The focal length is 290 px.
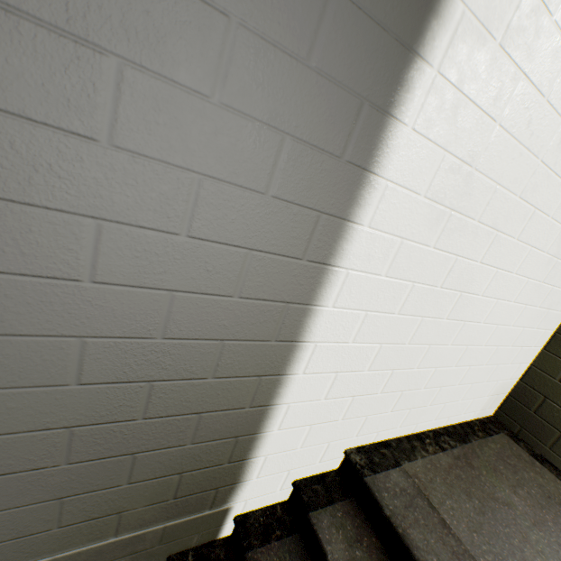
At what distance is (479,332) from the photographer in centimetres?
178

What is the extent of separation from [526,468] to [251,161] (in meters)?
2.86

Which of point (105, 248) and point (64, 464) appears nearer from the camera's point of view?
point (105, 248)

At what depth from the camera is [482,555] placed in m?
1.40

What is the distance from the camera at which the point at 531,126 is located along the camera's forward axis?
1.15 m

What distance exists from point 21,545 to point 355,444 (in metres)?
1.55

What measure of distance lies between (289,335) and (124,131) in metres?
0.81

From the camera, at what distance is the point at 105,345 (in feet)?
2.70

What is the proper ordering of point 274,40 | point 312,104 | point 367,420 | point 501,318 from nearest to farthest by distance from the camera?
point 274,40
point 312,104
point 367,420
point 501,318

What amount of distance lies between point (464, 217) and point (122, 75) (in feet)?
4.23

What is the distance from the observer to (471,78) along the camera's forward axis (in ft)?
3.05

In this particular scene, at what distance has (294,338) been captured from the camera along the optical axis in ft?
3.70

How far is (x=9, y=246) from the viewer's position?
632mm

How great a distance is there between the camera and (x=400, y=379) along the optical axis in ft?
5.35

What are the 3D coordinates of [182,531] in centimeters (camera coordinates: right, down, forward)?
(-47, 121, 140)

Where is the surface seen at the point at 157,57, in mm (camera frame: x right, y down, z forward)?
(-253, -459, 592)

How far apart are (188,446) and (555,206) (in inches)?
83.1

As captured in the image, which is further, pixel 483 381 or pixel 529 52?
pixel 483 381

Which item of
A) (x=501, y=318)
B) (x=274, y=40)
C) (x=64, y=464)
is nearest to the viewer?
(x=274, y=40)

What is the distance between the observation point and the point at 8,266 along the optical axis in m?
0.65

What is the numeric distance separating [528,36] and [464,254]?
0.80 m

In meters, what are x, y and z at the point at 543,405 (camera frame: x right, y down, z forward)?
(2.15, 1.02, 2.36)
